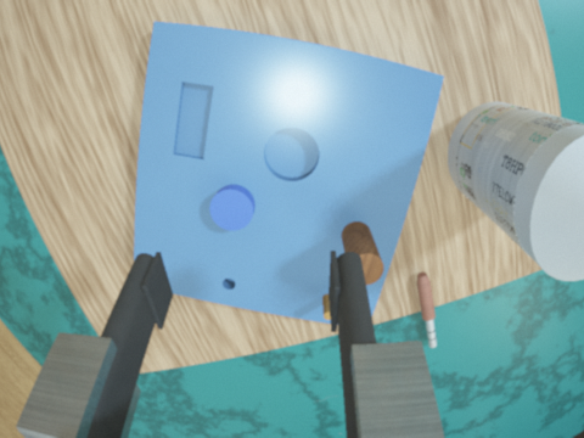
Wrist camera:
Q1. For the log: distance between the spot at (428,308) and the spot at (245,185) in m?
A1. approx. 0.153 meters

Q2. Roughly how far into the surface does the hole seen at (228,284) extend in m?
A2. approx. 0.011 meters

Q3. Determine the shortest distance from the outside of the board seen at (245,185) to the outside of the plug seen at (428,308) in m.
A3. approx. 0.025 meters

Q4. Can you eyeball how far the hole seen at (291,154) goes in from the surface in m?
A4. approx. 0.008 meters

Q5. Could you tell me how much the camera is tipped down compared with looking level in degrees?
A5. approx. 68°

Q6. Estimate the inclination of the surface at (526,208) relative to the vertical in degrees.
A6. approx. 1°

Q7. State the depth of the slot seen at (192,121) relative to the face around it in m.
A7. approx. 0.005 meters

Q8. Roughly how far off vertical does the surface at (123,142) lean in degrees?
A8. approx. 90°

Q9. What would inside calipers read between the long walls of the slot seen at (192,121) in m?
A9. approx. 0.019 meters

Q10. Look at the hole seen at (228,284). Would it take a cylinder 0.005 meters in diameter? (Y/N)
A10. Y

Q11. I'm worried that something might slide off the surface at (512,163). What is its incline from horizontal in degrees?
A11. approx. 90°

